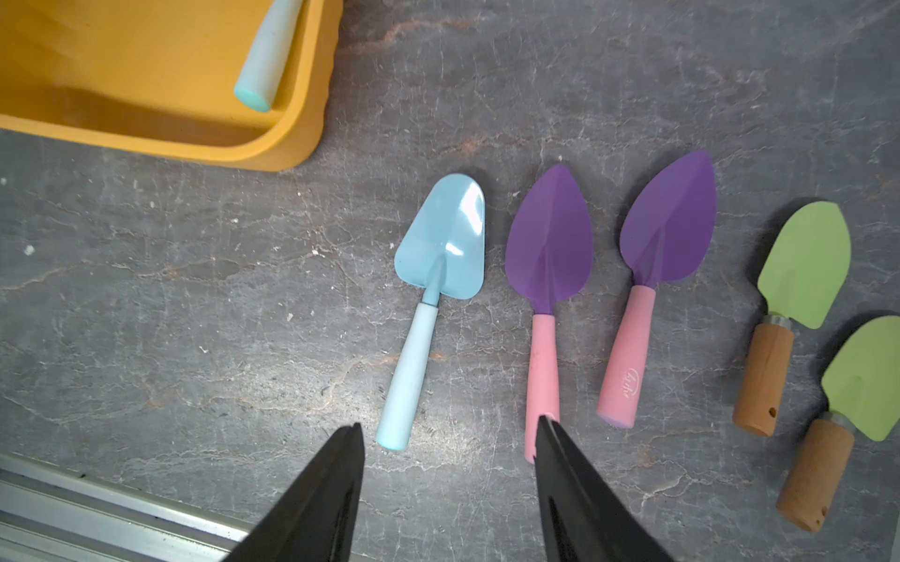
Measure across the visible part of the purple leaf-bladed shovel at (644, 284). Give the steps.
Physical size ≈ 19.8 cm
Opposite edges: (601, 389), (701, 150)
Size in pixels = √((701 - 601)² + (389 - 150)²) = 259 px
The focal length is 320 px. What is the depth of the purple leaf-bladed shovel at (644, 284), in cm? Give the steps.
Distance from the camera = focal length · physical size / size in pixels = 320 · 19.8 / 259 = 24.5 cm
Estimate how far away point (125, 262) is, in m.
0.264
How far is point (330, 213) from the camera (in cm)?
26.8
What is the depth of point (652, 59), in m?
0.275
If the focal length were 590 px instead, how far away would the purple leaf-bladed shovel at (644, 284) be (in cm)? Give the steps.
Distance from the camera = focal length · physical size / size in pixels = 590 · 19.8 / 259 = 45.1 cm
